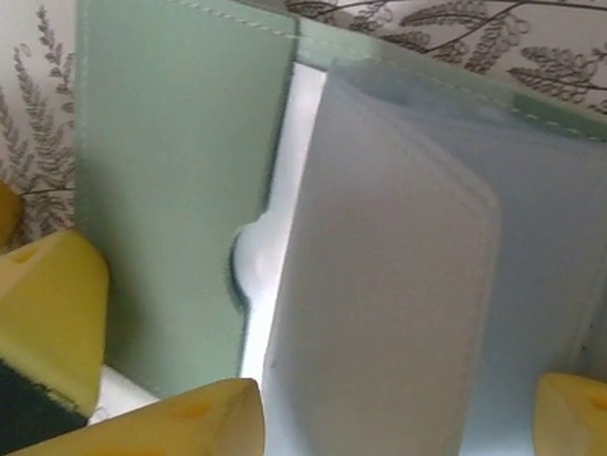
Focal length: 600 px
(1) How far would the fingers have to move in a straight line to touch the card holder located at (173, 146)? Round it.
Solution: 7 cm
